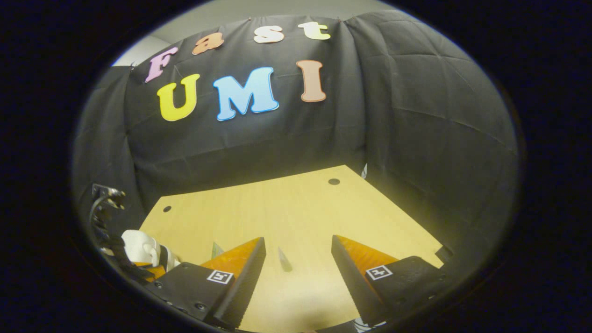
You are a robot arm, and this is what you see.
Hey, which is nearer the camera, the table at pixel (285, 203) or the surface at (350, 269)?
Pretty sure it's the surface at (350, 269).
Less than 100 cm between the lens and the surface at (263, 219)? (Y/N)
Y
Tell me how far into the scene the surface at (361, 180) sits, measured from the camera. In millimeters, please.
The camera is 638 mm from the surface at (361, 180).
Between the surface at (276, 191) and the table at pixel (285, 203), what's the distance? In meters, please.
About 0.096 m apart.
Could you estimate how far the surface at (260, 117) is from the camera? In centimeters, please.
Roughly 72.2 cm.
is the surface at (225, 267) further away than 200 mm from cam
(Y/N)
N
